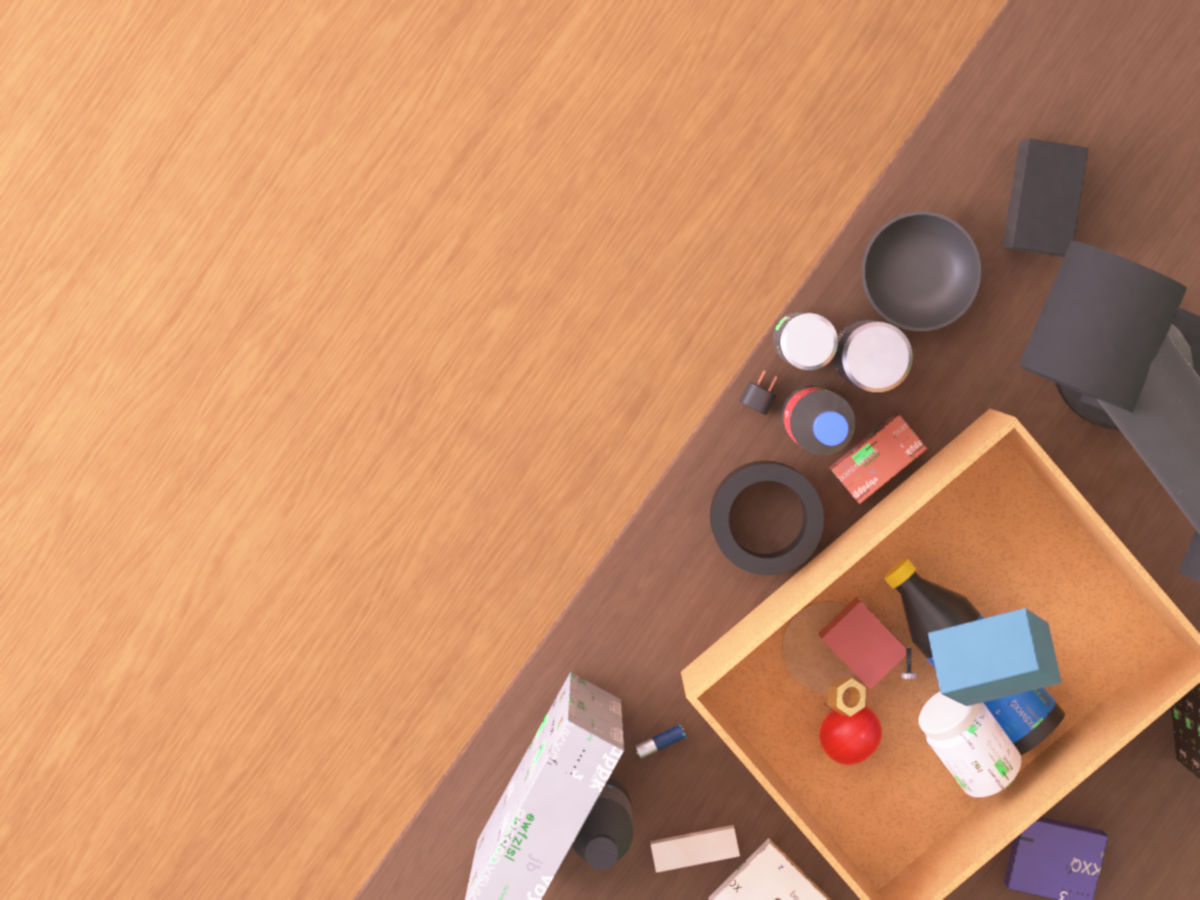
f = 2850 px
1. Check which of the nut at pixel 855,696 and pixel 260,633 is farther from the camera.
Pixel 260,633.
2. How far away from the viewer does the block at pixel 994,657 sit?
~8.5 ft.
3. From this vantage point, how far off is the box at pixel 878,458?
~9.1 ft.
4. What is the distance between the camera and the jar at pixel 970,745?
~8.8 ft.
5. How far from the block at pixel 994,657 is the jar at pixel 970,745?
~0.4 ft.
